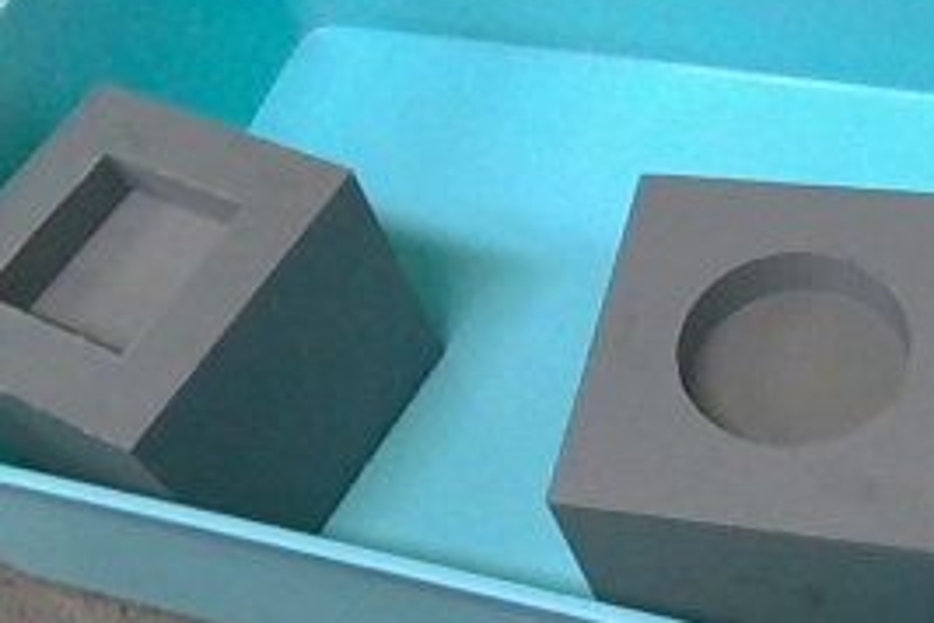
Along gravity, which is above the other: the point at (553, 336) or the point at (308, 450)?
The point at (308, 450).
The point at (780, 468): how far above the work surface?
About 0.083 metres.
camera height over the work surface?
About 0.331 metres.
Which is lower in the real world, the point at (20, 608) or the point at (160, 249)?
The point at (20, 608).
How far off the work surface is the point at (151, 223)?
About 0.069 metres.
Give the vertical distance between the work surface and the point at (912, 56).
About 0.019 metres.
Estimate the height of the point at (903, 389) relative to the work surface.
About 0.074 metres.
